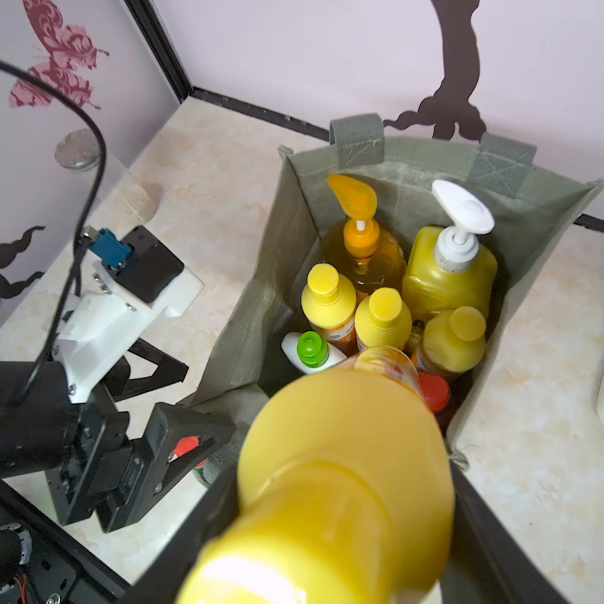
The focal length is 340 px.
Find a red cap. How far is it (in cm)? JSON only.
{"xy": [435, 386], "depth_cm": 28.8}
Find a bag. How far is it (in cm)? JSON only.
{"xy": [535, 202], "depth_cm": 25.5}
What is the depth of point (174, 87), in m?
0.748
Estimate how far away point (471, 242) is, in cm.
28.3
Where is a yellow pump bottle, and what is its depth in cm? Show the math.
Location: (451, 269)
Edges: (413, 247), (497, 263)
Apparent size = √((497 − 413)² + (263 − 247)²) = 86 px
True size ≈ 8.3 cm
Depth = focal length × true size ÷ apparent size = 340 × 8.3 ÷ 86 = 32.8 cm
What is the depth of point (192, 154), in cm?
67.9
